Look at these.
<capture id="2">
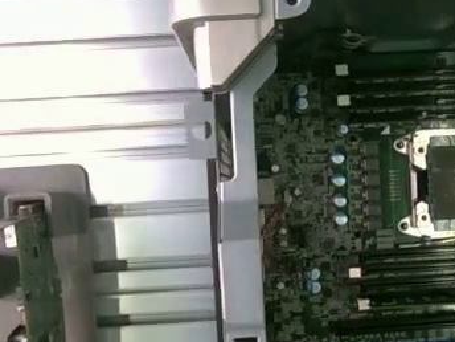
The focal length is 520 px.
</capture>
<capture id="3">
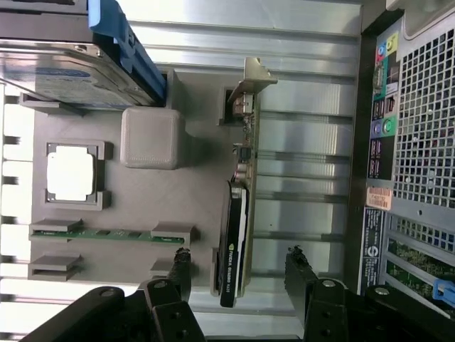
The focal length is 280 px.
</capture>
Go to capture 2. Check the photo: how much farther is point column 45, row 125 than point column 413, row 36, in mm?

Just about 62mm.

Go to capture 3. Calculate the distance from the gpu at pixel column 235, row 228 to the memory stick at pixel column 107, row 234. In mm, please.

That's roughly 131mm.

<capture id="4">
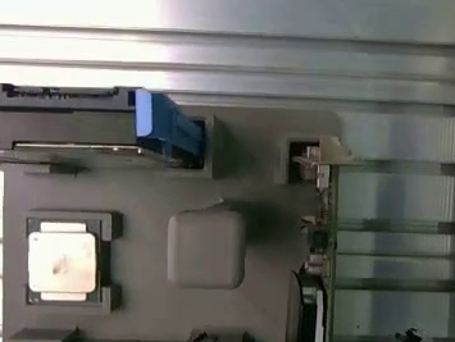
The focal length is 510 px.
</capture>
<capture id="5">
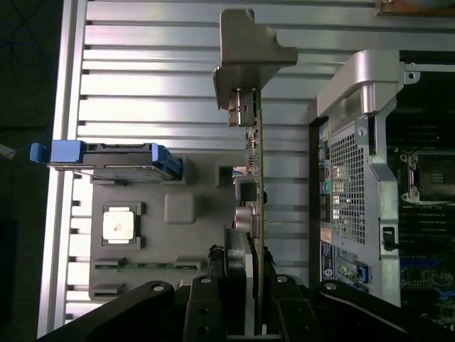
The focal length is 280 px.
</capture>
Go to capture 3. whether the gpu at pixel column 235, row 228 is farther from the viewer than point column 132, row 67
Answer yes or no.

yes

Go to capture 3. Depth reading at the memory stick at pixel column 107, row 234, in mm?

Roughly 258mm.

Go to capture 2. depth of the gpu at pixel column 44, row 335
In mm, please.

I'd say 316mm.

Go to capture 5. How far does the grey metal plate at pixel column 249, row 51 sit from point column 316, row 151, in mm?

Roughly 304mm in a straight line.

